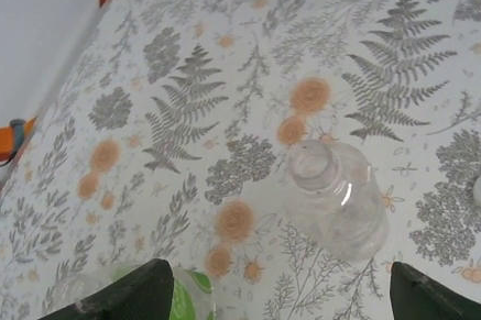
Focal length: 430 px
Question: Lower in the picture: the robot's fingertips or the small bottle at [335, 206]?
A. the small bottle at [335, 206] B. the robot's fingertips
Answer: B

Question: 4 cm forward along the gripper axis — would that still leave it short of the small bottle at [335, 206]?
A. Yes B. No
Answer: A

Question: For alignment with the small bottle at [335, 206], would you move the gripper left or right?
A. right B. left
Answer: A

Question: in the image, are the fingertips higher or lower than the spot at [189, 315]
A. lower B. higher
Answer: B

